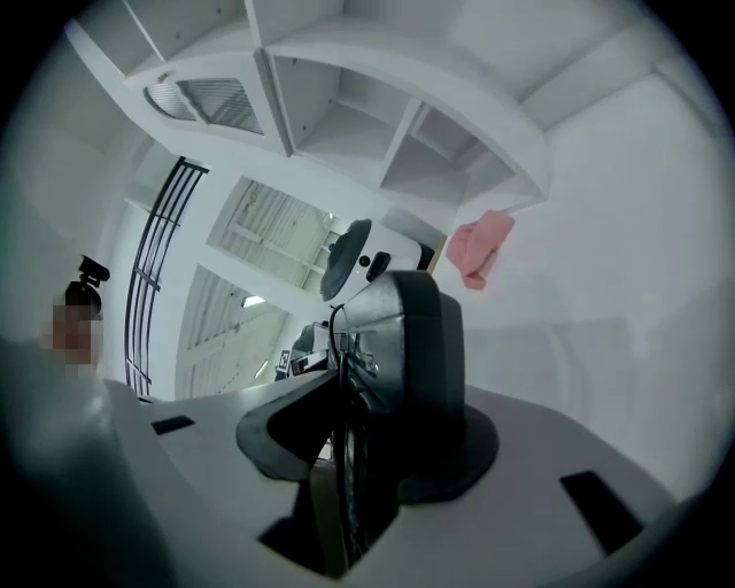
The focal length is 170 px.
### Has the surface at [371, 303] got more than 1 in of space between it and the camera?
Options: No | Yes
Yes

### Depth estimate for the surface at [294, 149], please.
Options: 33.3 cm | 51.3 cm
33.3 cm

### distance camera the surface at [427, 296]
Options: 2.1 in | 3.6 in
2.1 in

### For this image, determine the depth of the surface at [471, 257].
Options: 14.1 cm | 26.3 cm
26.3 cm

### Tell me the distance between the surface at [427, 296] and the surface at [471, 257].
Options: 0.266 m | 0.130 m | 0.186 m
0.266 m

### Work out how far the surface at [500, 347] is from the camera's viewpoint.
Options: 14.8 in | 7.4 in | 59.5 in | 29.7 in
7.4 in

